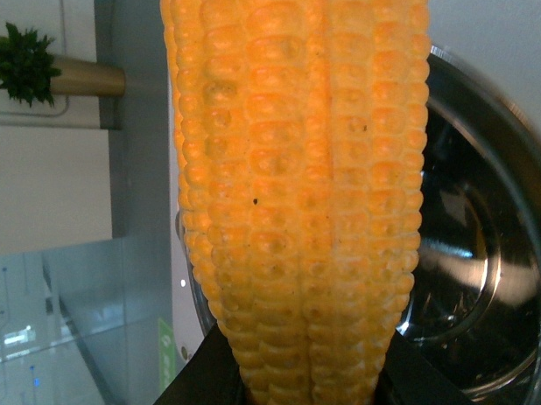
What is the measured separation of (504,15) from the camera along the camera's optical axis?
0.704ft

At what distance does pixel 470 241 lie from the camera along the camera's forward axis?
0.735ft

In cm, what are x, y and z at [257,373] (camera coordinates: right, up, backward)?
(-0.2, -3.1, -6.3)

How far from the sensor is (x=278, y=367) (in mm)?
61

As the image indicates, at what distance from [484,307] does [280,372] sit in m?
0.213

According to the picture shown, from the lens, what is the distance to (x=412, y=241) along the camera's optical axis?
0.064 m

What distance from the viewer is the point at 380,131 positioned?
0.058 metres

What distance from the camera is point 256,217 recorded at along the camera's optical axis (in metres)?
0.058

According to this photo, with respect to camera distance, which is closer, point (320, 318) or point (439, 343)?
point (320, 318)

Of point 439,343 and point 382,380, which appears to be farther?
point 439,343

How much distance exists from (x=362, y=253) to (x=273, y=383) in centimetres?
2.9

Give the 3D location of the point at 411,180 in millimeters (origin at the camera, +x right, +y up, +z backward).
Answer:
(25, 4, -62)

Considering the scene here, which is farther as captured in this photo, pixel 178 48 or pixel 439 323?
pixel 439 323

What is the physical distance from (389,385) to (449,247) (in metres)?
0.200

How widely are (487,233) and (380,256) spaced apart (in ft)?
0.628

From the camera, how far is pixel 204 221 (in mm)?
62

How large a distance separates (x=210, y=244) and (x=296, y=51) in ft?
0.117

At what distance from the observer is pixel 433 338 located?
0.247 meters

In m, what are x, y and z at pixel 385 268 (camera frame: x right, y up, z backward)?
(0.020, -0.011, -0.061)

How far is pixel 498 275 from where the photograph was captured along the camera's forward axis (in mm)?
214
